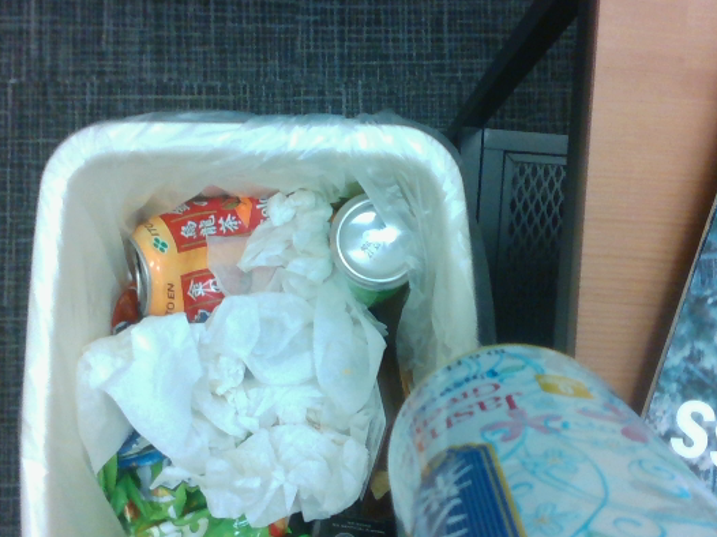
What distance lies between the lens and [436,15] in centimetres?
81.3

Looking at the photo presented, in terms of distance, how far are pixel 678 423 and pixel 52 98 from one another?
65.8 cm

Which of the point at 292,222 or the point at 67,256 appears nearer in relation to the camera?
the point at 67,256

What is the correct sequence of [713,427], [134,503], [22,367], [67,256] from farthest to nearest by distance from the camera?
[22,367] → [134,503] → [67,256] → [713,427]

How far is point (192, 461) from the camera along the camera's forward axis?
458 millimetres

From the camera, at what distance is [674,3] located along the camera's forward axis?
1.136ft

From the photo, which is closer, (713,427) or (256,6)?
(713,427)

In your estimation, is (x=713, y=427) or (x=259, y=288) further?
(x=259, y=288)

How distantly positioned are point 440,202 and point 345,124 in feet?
0.21

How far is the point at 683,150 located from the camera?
13.52 inches

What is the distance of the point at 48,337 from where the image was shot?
0.40 m

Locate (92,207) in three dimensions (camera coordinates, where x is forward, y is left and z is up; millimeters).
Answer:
(435, 141, 32)

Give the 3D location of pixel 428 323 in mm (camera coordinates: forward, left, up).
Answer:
(466, -40, -31)

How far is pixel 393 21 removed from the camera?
810 millimetres

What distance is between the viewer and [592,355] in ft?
1.12

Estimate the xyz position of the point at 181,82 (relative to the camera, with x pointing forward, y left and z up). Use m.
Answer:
(0.795, 0.170, 0.180)

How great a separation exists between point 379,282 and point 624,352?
0.16 meters

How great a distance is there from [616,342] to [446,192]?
122mm

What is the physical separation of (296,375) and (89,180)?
0.17 m

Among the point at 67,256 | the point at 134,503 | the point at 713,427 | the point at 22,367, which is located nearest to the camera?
the point at 713,427

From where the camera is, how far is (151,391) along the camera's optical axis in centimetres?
44.1

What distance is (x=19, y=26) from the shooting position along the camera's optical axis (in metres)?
0.79

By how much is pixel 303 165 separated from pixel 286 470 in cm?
17.9
